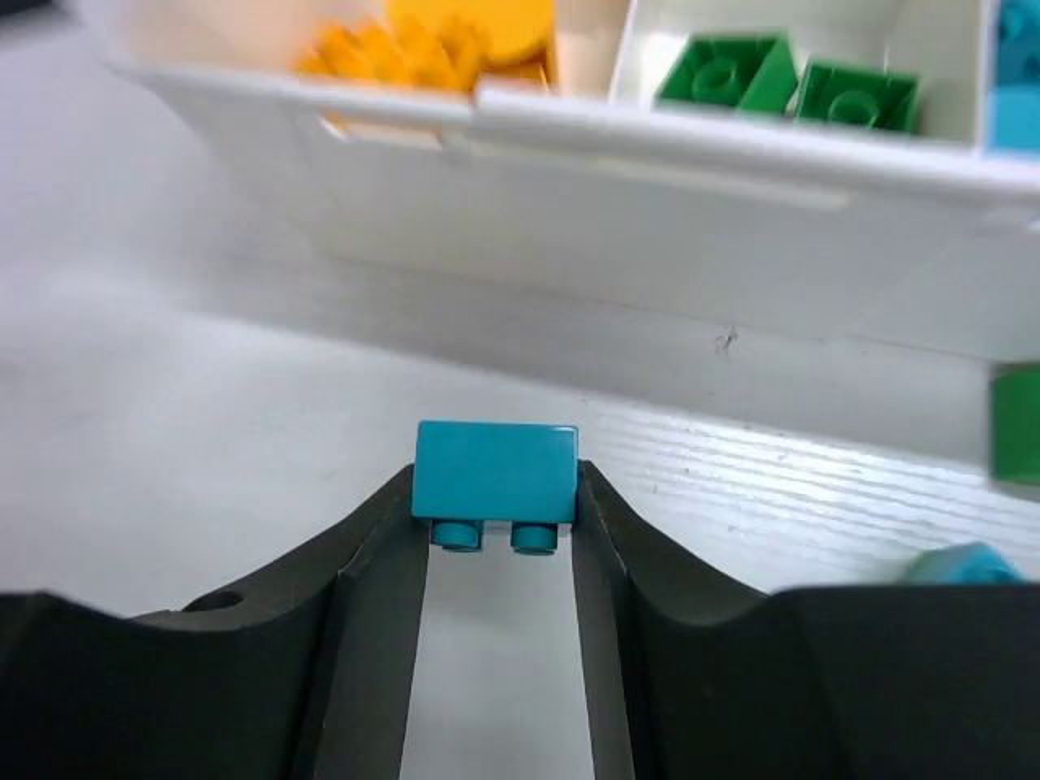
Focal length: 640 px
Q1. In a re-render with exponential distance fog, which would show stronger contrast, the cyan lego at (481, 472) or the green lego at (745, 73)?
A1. the cyan lego

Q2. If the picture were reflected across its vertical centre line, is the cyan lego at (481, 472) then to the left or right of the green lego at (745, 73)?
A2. right

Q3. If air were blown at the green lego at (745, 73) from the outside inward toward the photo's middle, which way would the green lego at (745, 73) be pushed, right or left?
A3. left

